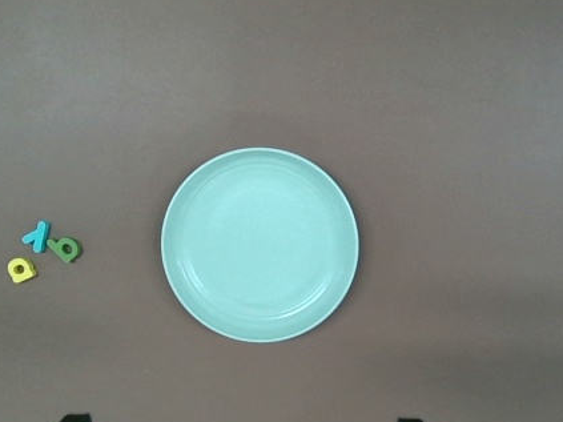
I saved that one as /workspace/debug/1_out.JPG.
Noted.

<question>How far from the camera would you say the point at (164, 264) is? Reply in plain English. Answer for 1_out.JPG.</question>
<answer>Approximately 52.0 centimetres.</answer>
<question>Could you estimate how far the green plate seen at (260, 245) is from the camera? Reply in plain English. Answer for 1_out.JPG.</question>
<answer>53.7 centimetres, roughly.</answer>
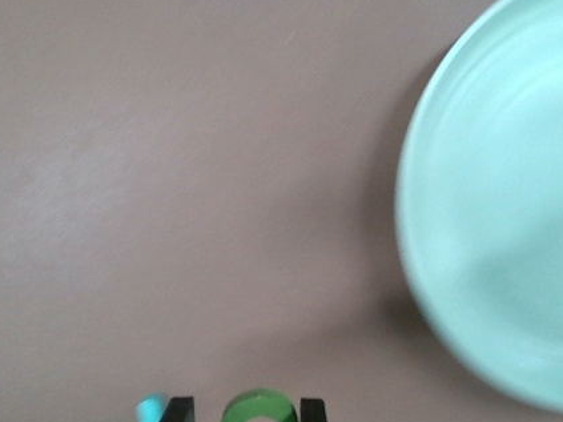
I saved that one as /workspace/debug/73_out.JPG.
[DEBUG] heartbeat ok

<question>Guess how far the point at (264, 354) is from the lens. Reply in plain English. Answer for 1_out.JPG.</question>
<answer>Close to 55.3 centimetres.</answer>
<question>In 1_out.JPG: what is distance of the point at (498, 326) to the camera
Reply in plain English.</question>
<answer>53.7 centimetres from the camera.</answer>
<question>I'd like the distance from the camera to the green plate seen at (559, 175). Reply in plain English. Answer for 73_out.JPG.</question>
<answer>I'd estimate 24.1 centimetres.</answer>
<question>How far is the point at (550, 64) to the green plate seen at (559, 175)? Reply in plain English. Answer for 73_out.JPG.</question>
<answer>Around 5.1 centimetres.</answer>
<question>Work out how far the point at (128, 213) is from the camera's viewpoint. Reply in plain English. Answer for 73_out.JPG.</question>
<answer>I'd estimate 24.9 centimetres.</answer>
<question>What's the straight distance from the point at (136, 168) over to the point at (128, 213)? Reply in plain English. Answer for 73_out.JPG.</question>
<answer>That's roughly 2.2 centimetres.</answer>
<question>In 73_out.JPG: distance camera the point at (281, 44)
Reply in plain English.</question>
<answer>Roughly 24.3 centimetres from the viewpoint.</answer>
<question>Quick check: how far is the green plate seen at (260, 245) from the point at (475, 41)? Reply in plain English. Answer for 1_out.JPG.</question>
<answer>That's roughly 29.4 centimetres.</answer>
